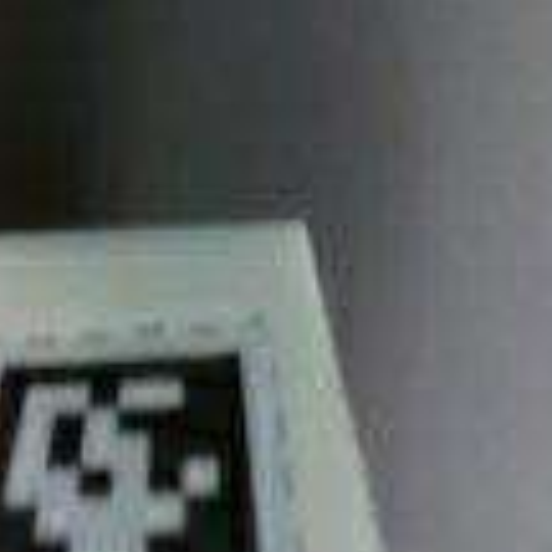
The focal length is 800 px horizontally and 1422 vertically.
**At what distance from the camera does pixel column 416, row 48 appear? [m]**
0.118 metres or so.

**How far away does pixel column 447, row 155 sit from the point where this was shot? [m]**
The depth is 0.122 metres.

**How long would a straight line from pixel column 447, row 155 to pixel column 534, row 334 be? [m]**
approx 0.022 metres

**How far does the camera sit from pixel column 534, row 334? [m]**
0.130 metres, roughly.

